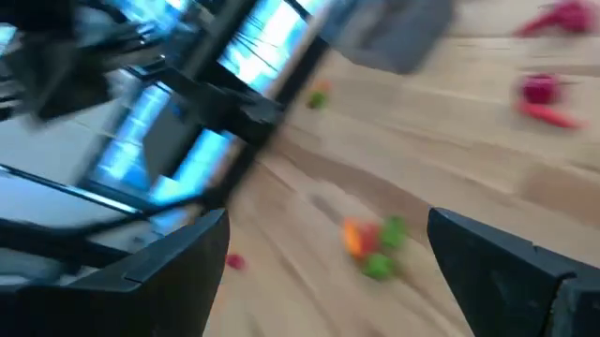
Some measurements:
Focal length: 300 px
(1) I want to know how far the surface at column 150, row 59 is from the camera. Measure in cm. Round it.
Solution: Around 30 centimeters.
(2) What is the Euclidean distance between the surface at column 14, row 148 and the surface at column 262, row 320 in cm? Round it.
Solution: Around 326 centimeters.
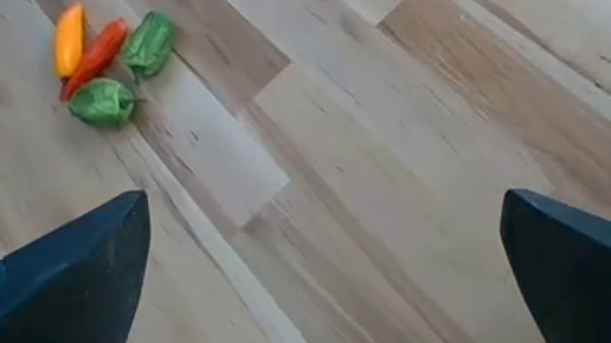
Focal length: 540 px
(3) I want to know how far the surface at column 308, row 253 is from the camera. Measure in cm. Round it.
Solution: Around 26 centimeters.
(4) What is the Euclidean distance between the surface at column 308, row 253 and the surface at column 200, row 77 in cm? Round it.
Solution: Around 12 centimeters.
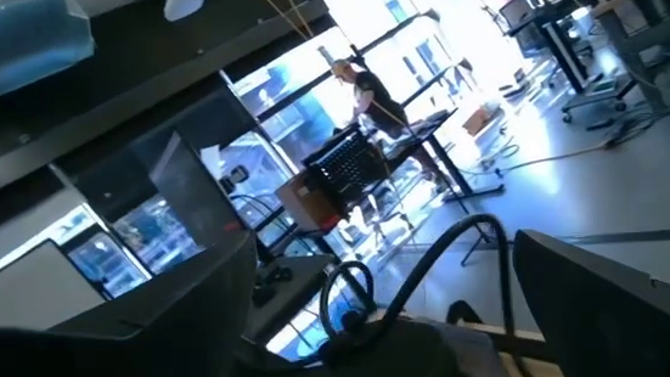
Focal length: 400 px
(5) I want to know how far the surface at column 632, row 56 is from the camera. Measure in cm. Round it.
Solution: Around 285 centimeters.
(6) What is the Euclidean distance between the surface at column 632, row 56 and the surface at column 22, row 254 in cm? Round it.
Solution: Around 461 centimeters.
